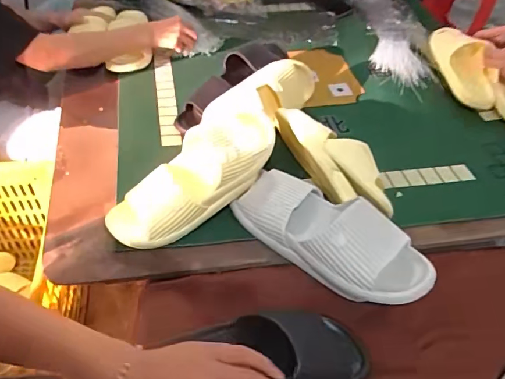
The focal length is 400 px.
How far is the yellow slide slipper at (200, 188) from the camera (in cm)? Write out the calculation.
Opposite edges: (127, 247), (262, 113)
Actual size across the line of sight ≈ 29.4 cm
Size in the image = sqrt((262 - 127)^2 + (247 - 113)^2) = 190 px
Depth = focal length * actual size / size in the image = 400 * 29.4 / 190 = 61.9 cm
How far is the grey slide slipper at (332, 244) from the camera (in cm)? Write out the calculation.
Opposite edges: (256, 180), (424, 295)
Actual size across the line of sight ≈ 29.5 cm
Size in the image = sqrt((424 - 256)^2 + (295 - 180)^2) = 204 px
Depth = focal length * actual size / size in the image = 400 * 29.5 / 204 = 57.8 cm
